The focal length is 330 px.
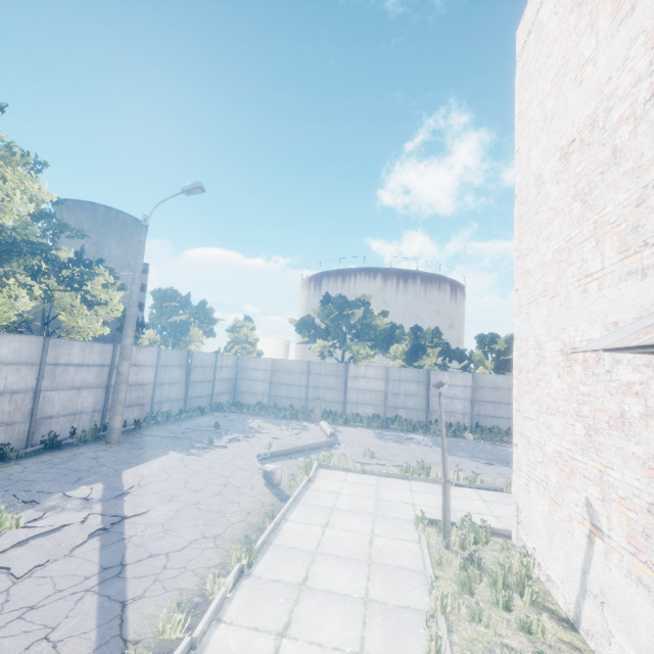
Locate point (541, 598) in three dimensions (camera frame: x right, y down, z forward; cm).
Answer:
(348, 441, 532)

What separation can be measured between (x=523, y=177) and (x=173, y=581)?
10.5m

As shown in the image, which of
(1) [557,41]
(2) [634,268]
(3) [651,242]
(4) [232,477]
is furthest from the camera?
(4) [232,477]

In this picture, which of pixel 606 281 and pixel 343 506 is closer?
pixel 606 281

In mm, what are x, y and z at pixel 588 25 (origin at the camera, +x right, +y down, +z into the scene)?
(4176, -4830, 5230)

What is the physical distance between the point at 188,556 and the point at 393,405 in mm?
19020

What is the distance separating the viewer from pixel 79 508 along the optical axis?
281 inches

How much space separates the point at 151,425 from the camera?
51.7 feet

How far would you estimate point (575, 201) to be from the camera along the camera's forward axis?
5320mm

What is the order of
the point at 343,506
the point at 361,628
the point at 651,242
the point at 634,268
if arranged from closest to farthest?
the point at 651,242
the point at 634,268
the point at 361,628
the point at 343,506

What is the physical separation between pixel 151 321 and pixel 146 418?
12.0 metres

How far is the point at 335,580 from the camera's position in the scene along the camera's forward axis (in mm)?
5363

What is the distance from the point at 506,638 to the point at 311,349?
21.8 metres

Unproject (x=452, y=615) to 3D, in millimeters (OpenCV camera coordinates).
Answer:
(1832, 4224, 4785)

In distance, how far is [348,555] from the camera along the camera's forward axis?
6.12 m

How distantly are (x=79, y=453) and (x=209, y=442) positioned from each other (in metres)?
4.17

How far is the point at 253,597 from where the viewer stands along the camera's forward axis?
15.9 ft

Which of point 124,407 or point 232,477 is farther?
point 124,407

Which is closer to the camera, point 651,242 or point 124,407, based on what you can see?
point 651,242

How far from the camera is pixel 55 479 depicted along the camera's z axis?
856 cm

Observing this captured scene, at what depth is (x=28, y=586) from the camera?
15.6 ft

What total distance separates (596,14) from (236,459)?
44.5ft

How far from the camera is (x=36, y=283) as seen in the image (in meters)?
11.1
